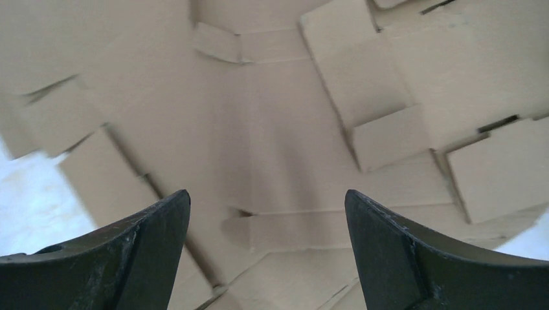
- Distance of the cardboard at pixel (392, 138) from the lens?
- 218 millimeters
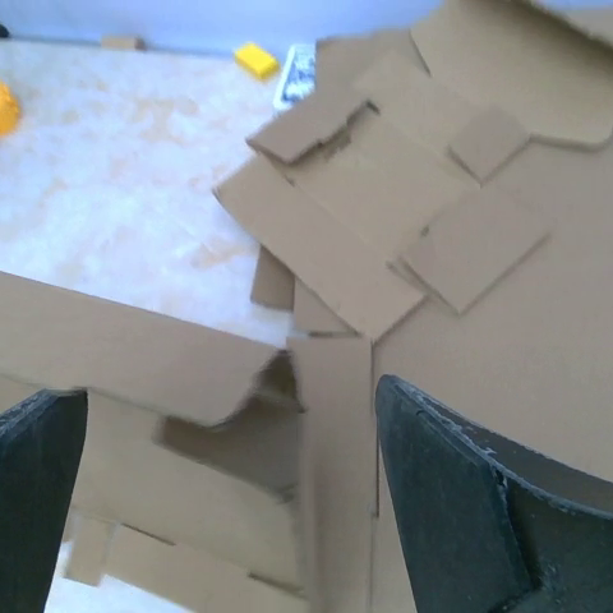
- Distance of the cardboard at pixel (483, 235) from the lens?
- 403 millimeters
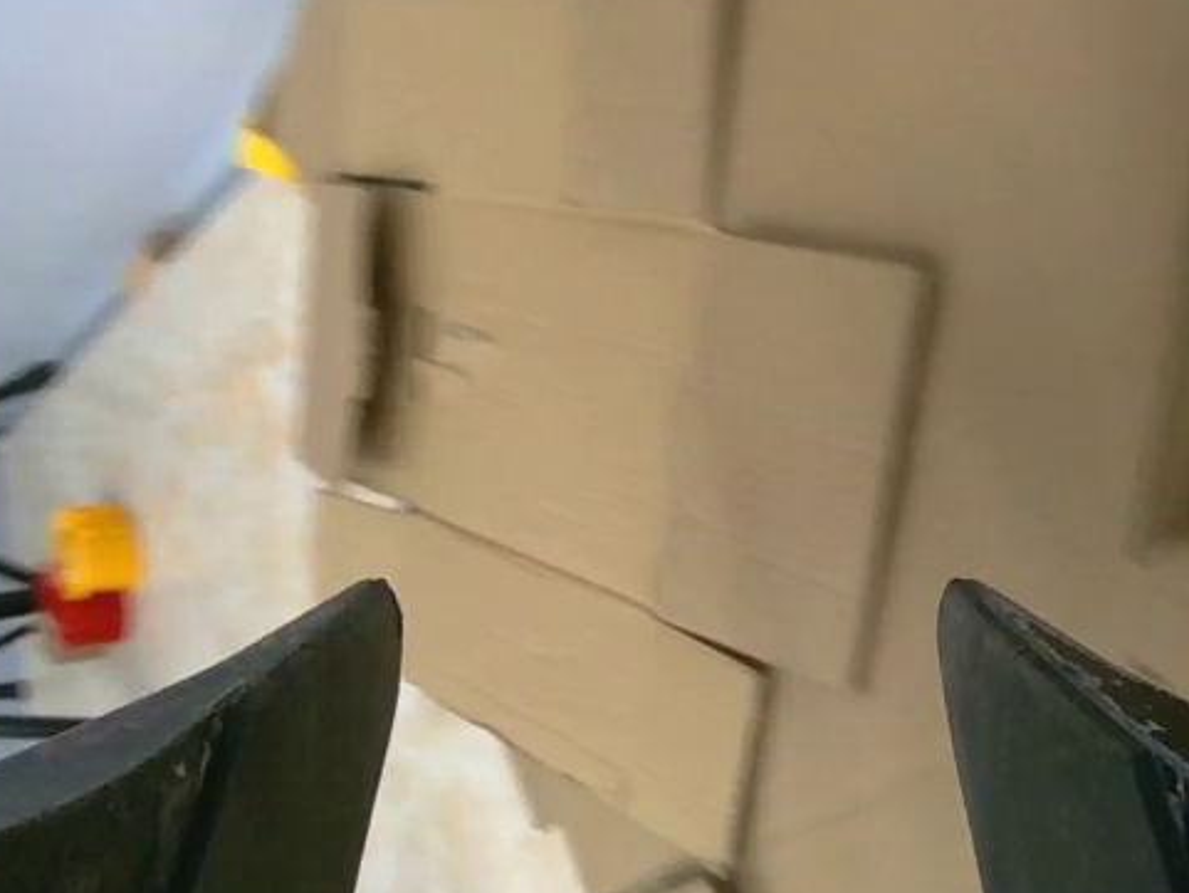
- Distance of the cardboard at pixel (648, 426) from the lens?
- 278 millimeters
